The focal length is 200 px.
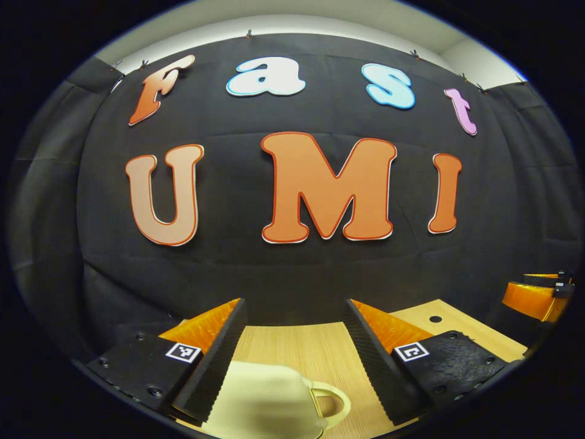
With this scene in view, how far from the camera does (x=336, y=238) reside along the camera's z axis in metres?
0.54

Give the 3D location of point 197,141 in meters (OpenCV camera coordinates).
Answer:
(-0.267, -0.252, 0.463)

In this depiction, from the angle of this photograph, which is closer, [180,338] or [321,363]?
[180,338]

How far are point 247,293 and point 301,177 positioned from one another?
1.411ft

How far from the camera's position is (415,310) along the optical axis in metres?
0.62

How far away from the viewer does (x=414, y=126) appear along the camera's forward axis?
464 millimetres

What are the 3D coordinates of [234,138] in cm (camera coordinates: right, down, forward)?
(-15.6, -25.2, 47.3)

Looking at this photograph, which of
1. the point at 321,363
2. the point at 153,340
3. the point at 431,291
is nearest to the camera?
the point at 153,340

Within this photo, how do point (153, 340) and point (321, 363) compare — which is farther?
point (321, 363)

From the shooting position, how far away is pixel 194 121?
17.72 inches

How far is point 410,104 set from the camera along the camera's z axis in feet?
1.47

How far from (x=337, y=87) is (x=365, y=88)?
9.4 cm

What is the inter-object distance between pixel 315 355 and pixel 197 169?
738mm

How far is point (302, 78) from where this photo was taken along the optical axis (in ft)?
1.43

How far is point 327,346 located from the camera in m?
0.52

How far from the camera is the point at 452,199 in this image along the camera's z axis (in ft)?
1.71

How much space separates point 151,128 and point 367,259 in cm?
84.5

